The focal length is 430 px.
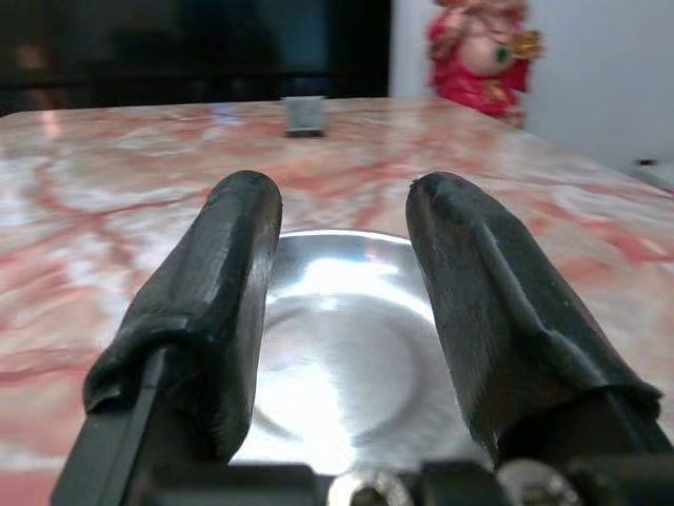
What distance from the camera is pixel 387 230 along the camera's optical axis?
0.369 meters

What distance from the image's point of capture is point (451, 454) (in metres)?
0.185

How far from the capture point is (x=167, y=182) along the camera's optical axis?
473mm

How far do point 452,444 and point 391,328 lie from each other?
7.8 cm

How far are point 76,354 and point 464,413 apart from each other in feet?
0.759

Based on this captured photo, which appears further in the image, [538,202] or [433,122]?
[433,122]

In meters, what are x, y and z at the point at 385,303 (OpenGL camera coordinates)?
(0.034, -0.037, -0.271)

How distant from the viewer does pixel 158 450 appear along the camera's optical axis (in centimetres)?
6.1

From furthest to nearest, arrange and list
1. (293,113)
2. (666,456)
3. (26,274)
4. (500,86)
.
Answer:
(500,86)
(293,113)
(26,274)
(666,456)

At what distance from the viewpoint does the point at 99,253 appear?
0.333 metres

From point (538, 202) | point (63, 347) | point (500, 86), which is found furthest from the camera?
point (500, 86)

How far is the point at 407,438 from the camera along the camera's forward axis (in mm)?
195

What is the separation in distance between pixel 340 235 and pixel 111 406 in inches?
9.33

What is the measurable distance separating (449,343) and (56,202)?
455 mm

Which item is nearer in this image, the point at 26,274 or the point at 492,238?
the point at 492,238

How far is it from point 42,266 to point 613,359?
1.184 feet

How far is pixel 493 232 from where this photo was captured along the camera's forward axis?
0.222 ft

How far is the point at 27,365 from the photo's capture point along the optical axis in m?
0.229

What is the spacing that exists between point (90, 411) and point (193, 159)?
0.523m

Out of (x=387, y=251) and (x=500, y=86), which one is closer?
(x=387, y=251)

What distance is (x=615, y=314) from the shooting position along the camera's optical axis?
0.893 feet

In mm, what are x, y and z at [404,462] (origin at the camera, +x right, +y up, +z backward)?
(32, -94, -184)

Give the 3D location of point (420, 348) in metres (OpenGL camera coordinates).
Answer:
(0.050, -0.059, -0.242)
